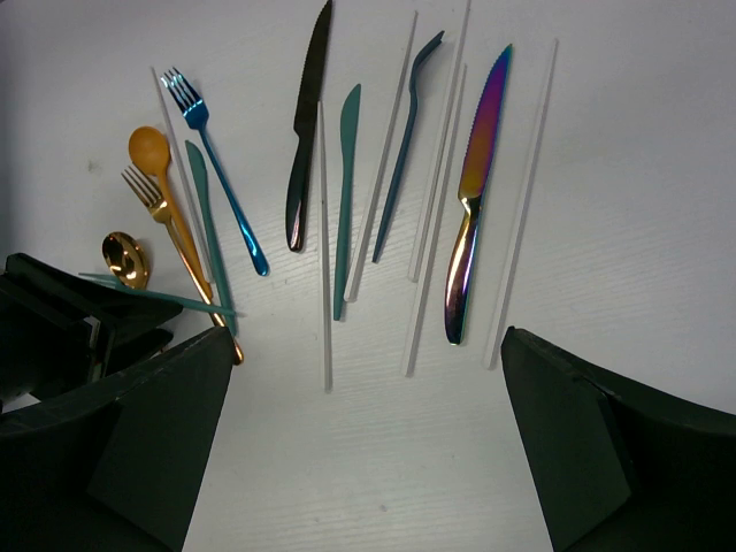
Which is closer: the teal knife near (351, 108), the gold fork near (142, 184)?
teal knife
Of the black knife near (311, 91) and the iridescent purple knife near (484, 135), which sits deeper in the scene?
black knife
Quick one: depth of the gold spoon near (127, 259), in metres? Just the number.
0.404
